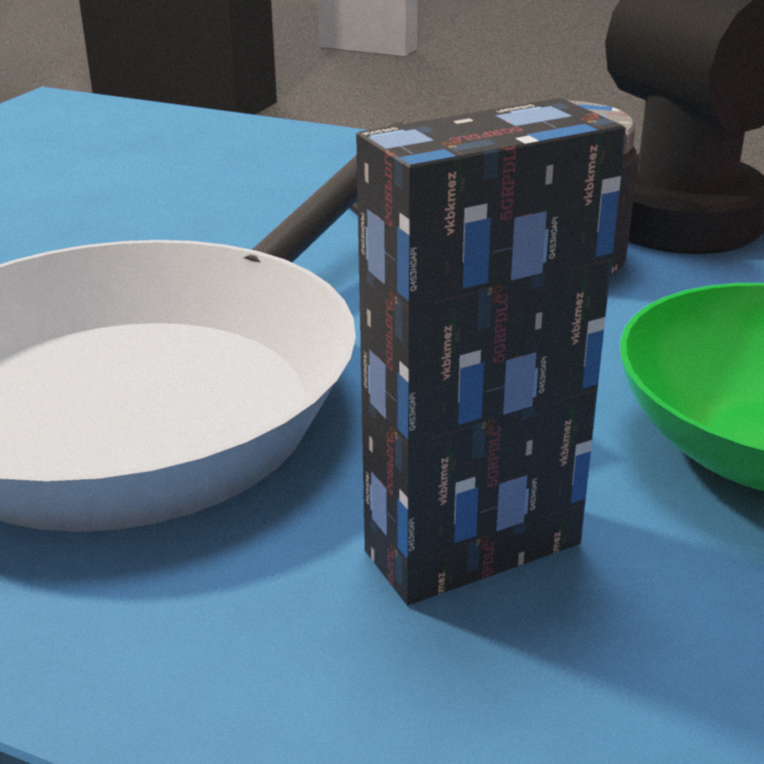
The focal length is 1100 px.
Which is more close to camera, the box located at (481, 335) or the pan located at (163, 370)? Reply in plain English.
Of the box located at (481, 335) and the pan located at (163, 370), the lower depth value goes to the box.
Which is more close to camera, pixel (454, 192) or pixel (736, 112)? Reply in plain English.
Of pixel (454, 192) and pixel (736, 112), the lower depth value goes to pixel (454, 192).
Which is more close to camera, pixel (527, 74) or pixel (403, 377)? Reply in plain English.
Of pixel (527, 74) and pixel (403, 377), the lower depth value goes to pixel (403, 377).
